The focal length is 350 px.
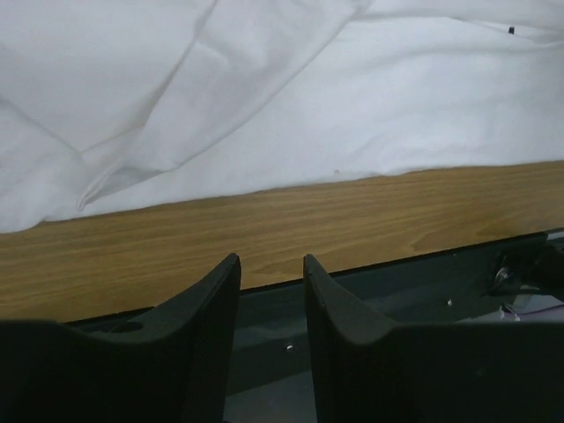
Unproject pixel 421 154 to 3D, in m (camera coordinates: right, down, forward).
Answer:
(0.128, -0.057, 0.320)

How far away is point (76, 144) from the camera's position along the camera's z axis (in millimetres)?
203

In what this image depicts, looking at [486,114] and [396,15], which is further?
[486,114]

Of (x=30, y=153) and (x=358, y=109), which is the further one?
(x=358, y=109)

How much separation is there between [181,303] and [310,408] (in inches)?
16.47

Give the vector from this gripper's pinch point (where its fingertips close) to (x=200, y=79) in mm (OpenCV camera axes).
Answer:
(-46, -103, 64)

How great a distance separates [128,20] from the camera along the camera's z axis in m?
0.184

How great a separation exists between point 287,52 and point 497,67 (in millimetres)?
218

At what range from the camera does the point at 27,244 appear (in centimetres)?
22.0

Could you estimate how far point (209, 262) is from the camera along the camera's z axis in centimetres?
28.3

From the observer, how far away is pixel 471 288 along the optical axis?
47.7 cm

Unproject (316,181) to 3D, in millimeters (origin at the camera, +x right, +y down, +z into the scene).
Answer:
(27, -28, 283)

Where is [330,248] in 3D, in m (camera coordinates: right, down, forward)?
(0.045, 0.031, 0.334)

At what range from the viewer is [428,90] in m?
0.294

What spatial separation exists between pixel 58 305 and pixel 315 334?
9.29 inches

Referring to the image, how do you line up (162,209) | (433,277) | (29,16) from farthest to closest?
(433,277)
(162,209)
(29,16)

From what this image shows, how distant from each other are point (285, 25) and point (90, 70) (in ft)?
0.391

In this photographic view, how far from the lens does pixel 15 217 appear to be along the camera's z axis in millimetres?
201

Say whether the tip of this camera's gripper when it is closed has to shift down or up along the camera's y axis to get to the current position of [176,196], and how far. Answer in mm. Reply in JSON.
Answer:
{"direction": "up", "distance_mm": 32}

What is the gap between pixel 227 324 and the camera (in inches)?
4.54

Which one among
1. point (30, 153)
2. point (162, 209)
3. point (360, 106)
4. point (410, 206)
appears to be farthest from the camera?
point (410, 206)

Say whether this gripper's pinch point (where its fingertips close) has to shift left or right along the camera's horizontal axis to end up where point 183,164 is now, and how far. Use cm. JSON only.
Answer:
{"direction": "left", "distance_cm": 5.9}

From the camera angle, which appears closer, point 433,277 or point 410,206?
point 410,206

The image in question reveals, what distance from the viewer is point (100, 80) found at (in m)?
0.192

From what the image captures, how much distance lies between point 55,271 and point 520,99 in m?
0.446

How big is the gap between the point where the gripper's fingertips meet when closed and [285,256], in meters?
0.167

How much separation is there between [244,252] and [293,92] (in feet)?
0.441
